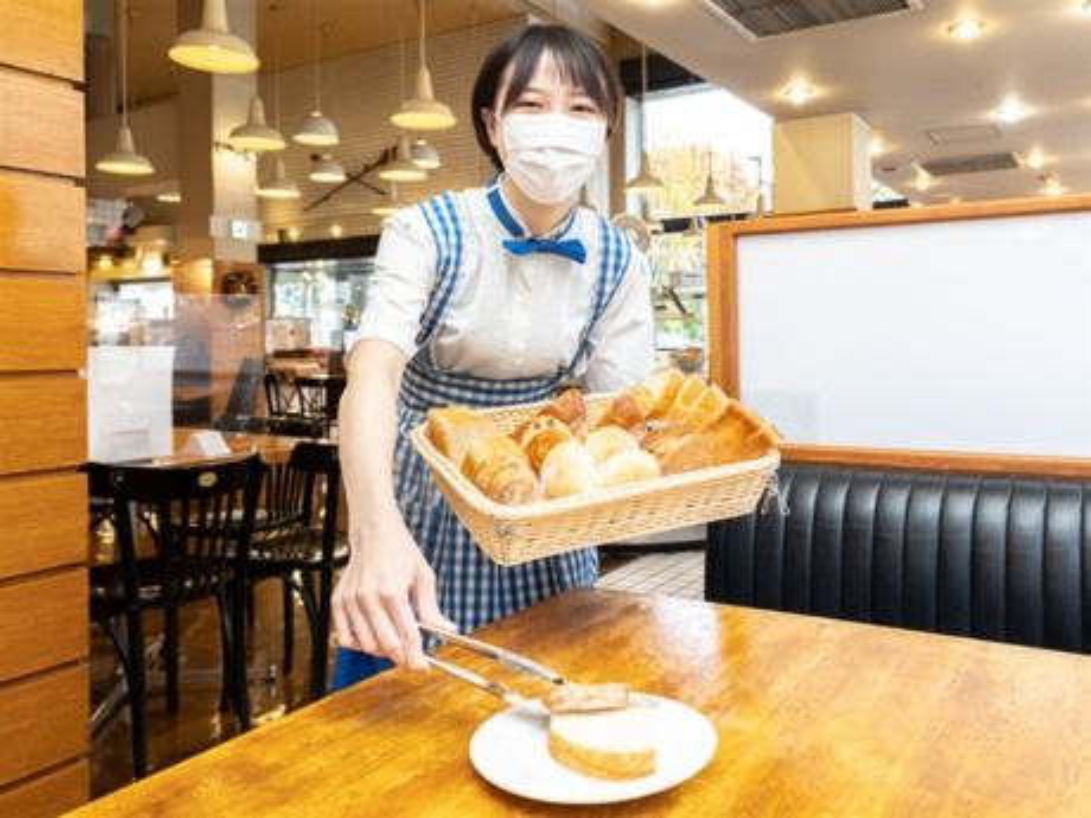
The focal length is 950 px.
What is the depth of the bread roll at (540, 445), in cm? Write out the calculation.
Opposite edges: (569, 429), (532, 468)
Actual span ~ 6.9 cm
Apparent span = sqrt((569 - 532)**2 + (468 - 429)**2) = 54 px
Depth = focal length * actual span / apparent span = 950 * 6.9 / 54 = 121.4 cm
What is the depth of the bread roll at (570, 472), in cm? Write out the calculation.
Opposite edges: (570, 439), (570, 497)
Actual span ~ 6.8 cm
Apparent span = 497 - 439 = 58 px
Depth = focal length * actual span / apparent span = 950 * 6.8 / 58 = 111.4 cm
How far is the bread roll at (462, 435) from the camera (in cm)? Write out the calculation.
Opposite edges: (437, 451), (482, 412)
Actual span ~ 7.7 cm
Apparent span = sqrt((482 - 437)**2 + (451 - 412)**2) = 60 px
Depth = focal length * actual span / apparent span = 950 * 7.7 / 60 = 121.9 cm
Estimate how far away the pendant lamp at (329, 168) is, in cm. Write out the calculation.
Opposite edges: (307, 174), (347, 174)
Actual span ~ 36.7 cm
Apparent span = 347 - 307 = 40 px
Depth = focal length * actual span / apparent span = 950 * 36.7 / 40 = 871.6 cm
